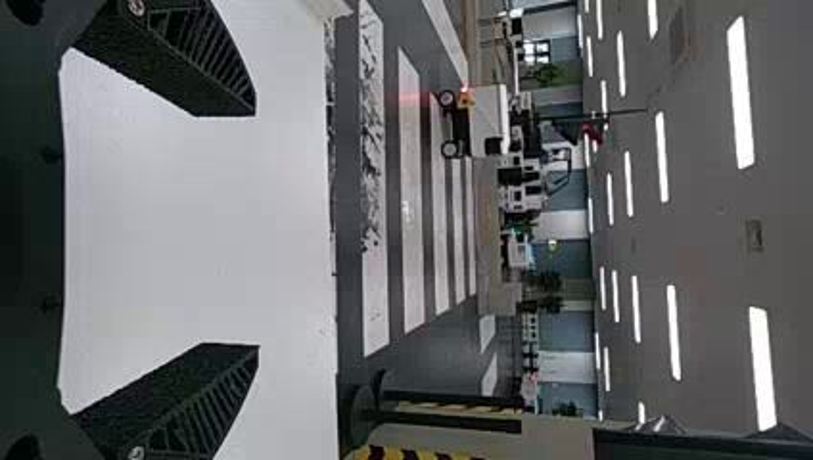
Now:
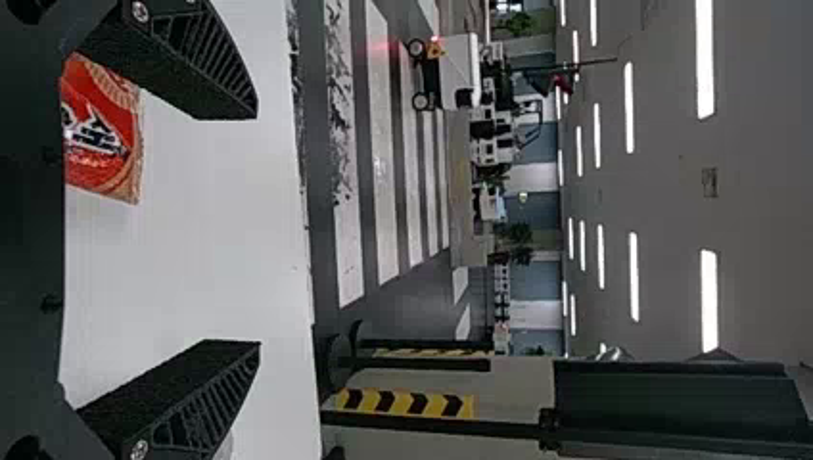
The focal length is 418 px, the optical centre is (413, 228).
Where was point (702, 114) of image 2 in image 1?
[742, 164]
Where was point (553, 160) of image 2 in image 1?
[583, 207]
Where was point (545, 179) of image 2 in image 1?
[575, 226]
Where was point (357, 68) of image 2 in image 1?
[389, 118]
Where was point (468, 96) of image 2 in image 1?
[497, 144]
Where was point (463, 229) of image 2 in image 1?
[490, 276]
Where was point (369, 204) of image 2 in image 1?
[396, 250]
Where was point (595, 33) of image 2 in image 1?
[624, 84]
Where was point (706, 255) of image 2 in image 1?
[755, 313]
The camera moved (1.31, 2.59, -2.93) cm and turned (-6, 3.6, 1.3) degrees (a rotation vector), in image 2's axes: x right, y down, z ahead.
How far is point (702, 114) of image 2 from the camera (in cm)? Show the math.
Same point in image 1: (742, 164)
Lens distortion: small
Without the rotation = (742, 164) rotated by (6, -3.6, -1.3) degrees = (706, 115)
Disparity in x = 706 - 702 = 4 px, too small to triangulate
Depth by eye ≈ 357.5 cm
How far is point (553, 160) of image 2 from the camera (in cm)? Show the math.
Same point in image 1: (583, 207)
Lens distortion: small
Without the rotation = (583, 207) rotated by (6, -3.6, -1.3) degrees = (554, 160)
Disparity in x = 554 - 553 = 1 px, too small to triangulate
Depth by eye ≈ 1316.3 cm
